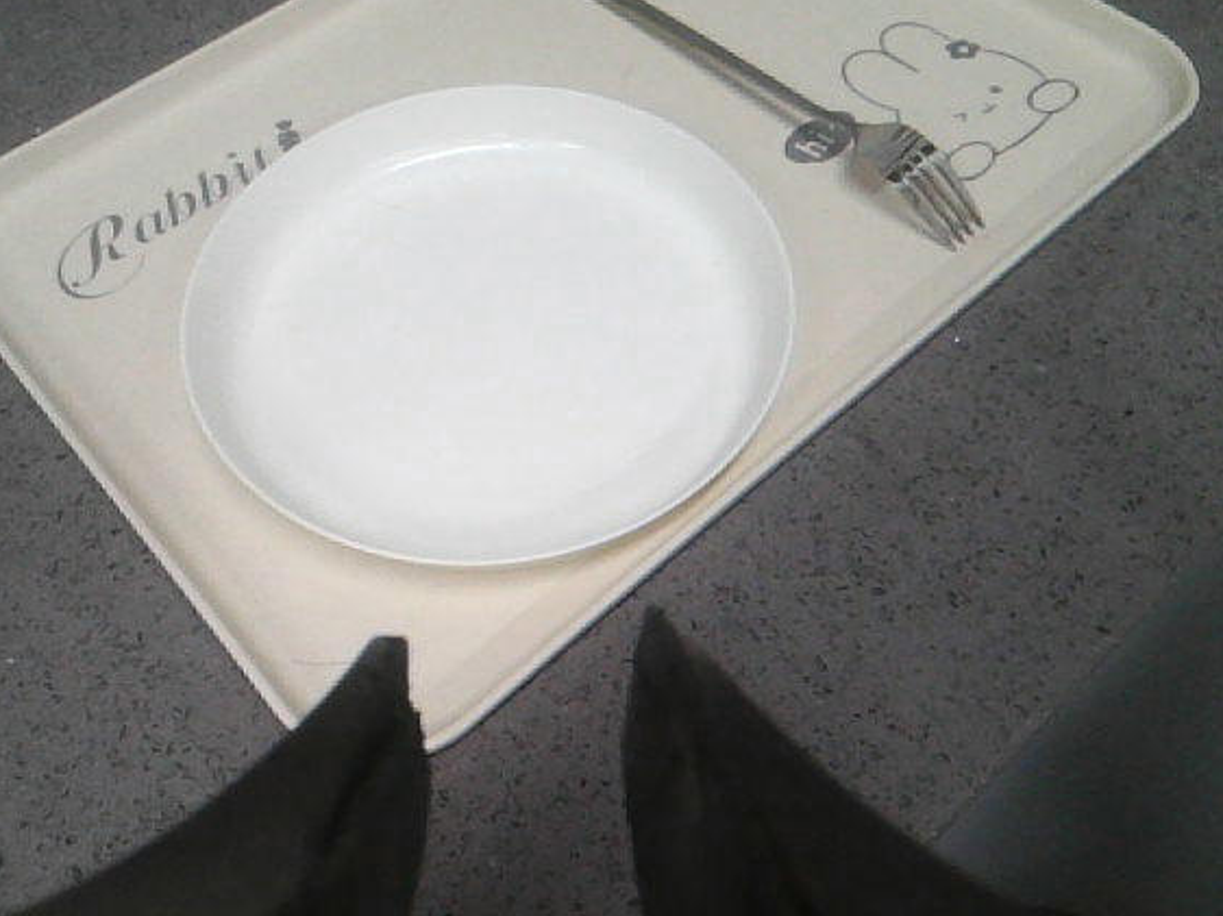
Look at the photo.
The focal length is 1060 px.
the fork distance from viewpoint - 34.9 cm
the white plate distance from viewpoint - 33.9 cm
true width of the white plate - 18.2 cm
